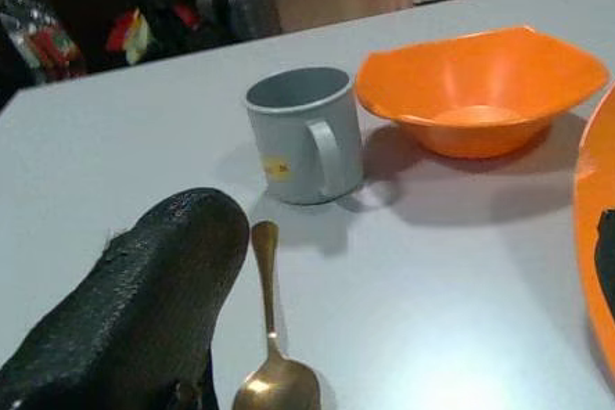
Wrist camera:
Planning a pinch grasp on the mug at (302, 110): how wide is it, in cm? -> 7.2
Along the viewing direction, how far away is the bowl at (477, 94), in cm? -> 49.5
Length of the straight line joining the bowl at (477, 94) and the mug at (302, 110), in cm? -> 18.8
